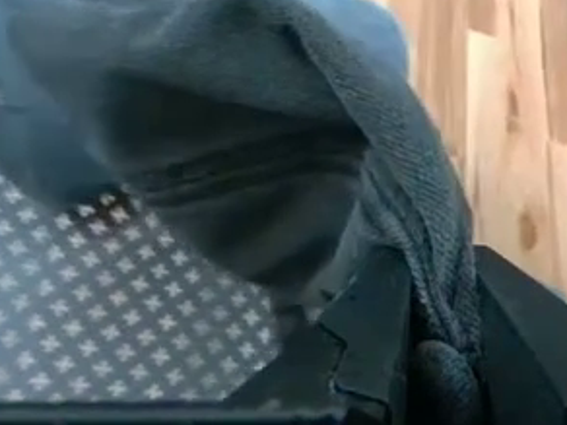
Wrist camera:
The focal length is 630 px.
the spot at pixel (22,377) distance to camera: 29.5 cm
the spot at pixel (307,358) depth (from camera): 6.9 cm
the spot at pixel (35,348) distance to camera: 29.9 cm
